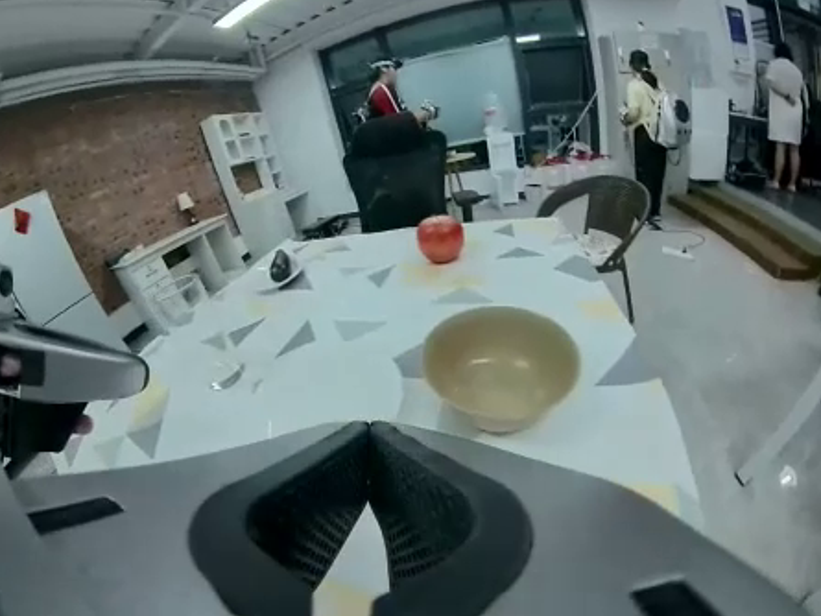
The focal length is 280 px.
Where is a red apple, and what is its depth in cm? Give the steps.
Location: (438, 236)
Endpoints: (440, 216), (440, 262)
Apparent size = 262 - 216 = 46 px
Physical size ≈ 7.3 cm
Distance from the camera = focal length · physical size / apparent size = 280 · 7.3 / 46 = 44.4 cm
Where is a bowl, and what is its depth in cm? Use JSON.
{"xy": [500, 364], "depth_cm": 22.3}
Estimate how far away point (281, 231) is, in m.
3.490
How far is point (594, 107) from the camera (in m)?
2.410
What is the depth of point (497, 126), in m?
2.749
